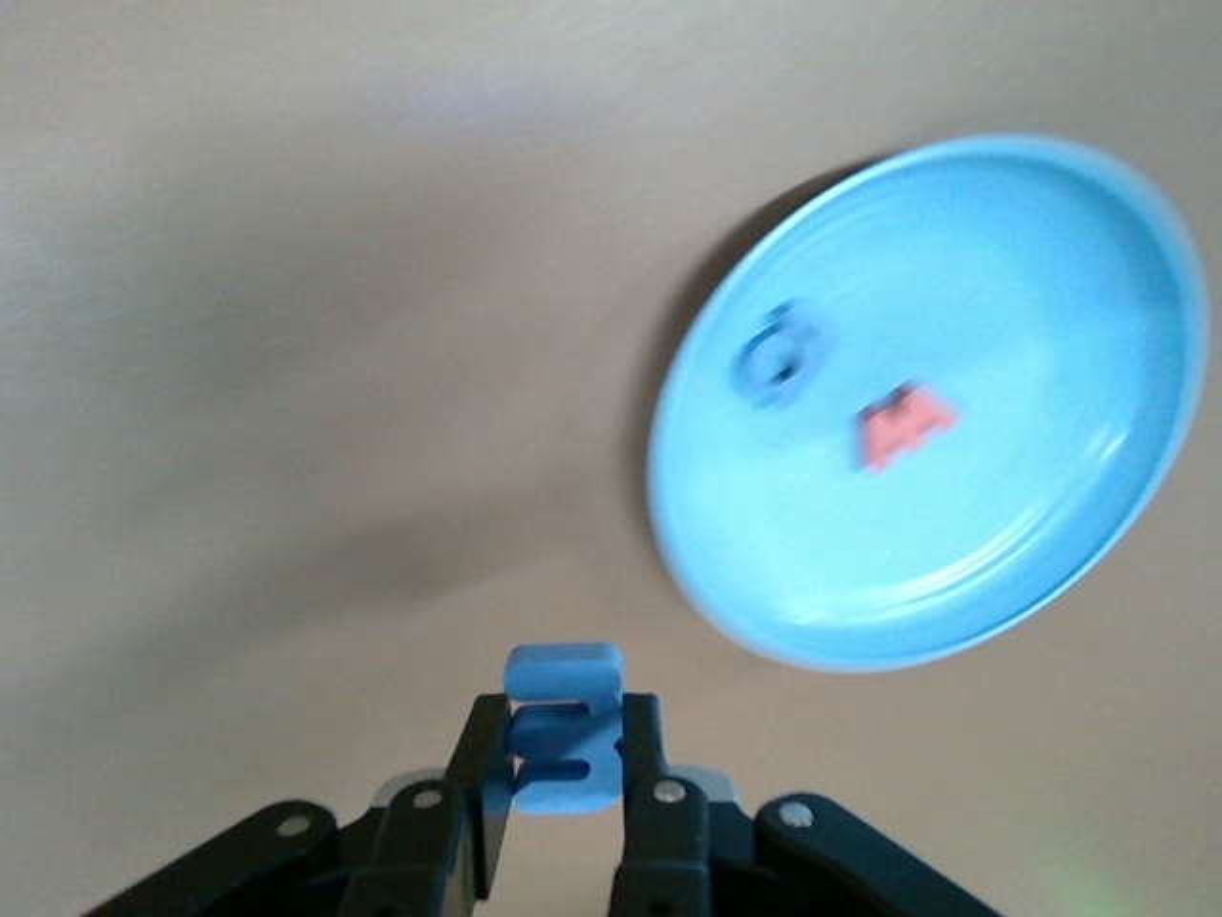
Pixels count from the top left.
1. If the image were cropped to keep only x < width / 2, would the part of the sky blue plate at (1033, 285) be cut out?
yes
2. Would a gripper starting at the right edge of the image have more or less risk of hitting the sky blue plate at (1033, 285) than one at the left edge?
more
